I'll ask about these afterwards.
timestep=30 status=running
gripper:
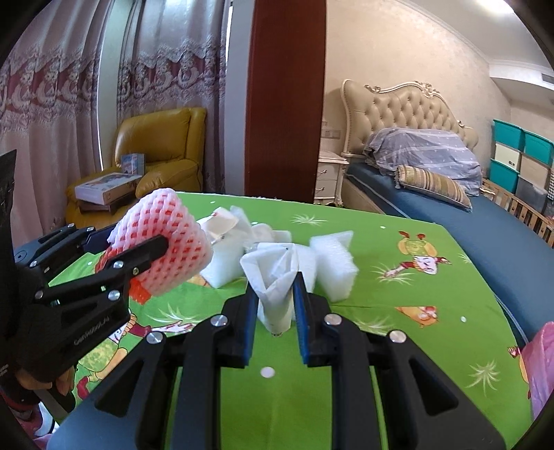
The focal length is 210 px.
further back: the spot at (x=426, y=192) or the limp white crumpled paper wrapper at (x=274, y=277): The spot at (x=426, y=192).
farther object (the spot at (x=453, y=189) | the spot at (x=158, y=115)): The spot at (x=158, y=115).
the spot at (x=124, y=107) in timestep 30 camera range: 138.9 centimeters.
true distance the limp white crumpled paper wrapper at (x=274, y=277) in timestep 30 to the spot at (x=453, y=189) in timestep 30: 144.3 centimeters.
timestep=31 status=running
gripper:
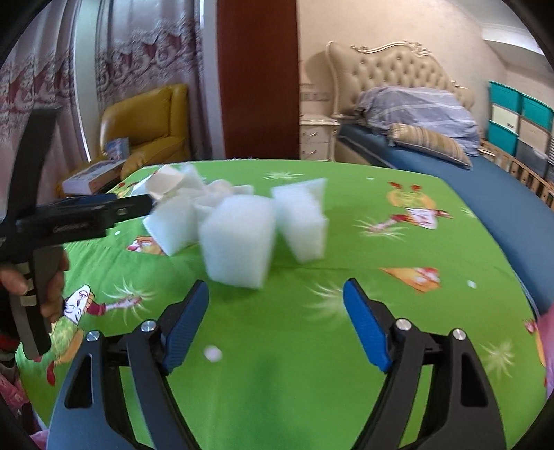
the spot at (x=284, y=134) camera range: 70.5 centimeters.
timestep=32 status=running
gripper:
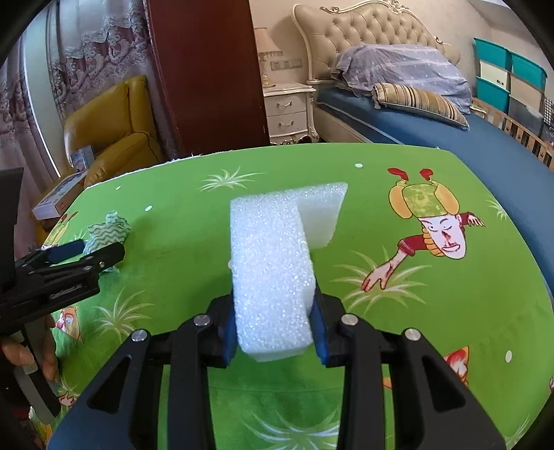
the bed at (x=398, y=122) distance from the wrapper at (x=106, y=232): 107.2 centimeters.
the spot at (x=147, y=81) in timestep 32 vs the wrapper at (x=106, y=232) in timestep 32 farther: The spot at (x=147, y=81) in timestep 32.
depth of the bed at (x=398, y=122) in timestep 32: 77.9 centimeters.
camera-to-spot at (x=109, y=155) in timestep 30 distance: 137.5 centimeters.
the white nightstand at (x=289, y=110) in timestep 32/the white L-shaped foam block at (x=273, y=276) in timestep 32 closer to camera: The white L-shaped foam block.
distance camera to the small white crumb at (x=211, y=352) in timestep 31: 14.2 centimeters.
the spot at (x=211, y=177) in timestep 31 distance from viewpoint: 40.7 centimeters.
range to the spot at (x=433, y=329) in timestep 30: 20.0 centimeters.
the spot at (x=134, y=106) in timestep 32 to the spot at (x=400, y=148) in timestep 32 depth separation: 73.5 centimeters.
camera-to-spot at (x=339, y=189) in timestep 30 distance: 173.6 centimeters.
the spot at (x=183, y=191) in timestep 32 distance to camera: 26.1 centimeters.
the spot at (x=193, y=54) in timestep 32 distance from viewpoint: 39.0 centimeters.
